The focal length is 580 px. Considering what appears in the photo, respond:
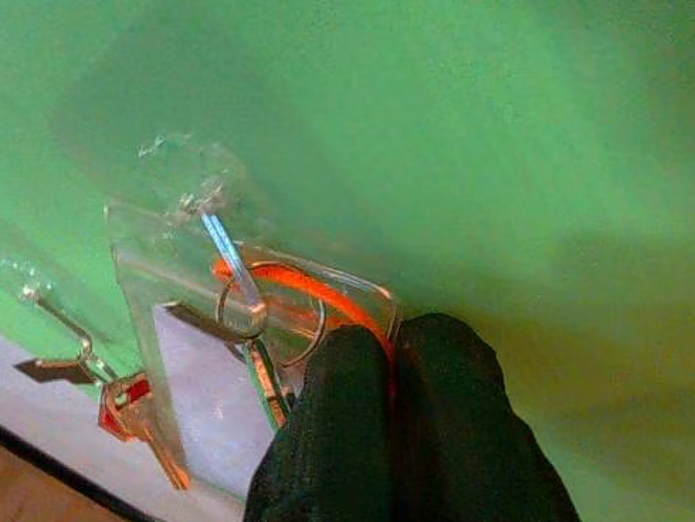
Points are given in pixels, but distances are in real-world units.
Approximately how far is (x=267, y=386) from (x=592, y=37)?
92 mm

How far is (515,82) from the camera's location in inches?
2.63

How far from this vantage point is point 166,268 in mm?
127

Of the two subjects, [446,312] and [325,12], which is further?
[446,312]

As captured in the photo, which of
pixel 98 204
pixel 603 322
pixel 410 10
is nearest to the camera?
pixel 410 10

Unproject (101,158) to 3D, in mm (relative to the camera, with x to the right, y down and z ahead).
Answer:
(-48, -20, 112)

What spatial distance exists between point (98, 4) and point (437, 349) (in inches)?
2.79

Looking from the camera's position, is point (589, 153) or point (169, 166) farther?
point (169, 166)

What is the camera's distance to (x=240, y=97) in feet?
0.282

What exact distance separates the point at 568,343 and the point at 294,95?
0.187 ft

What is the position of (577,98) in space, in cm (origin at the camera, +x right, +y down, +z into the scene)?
(2.6, -1.8, 6.5)

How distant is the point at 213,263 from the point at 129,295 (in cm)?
4.3

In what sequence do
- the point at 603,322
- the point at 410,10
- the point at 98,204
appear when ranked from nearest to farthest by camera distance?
the point at 410,10 → the point at 603,322 → the point at 98,204

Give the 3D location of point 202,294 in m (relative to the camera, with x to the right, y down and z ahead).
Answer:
(-0.031, 0.007, 0.124)

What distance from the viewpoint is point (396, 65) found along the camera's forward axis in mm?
72

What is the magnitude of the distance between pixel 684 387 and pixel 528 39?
59 mm

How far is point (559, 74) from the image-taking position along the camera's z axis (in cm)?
6.4

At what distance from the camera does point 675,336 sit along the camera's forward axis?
0.082m

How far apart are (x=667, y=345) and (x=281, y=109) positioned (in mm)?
65

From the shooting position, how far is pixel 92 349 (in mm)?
210

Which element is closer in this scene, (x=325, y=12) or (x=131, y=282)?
(x=325, y=12)

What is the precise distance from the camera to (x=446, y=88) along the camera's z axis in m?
0.071

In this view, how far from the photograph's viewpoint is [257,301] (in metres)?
0.112
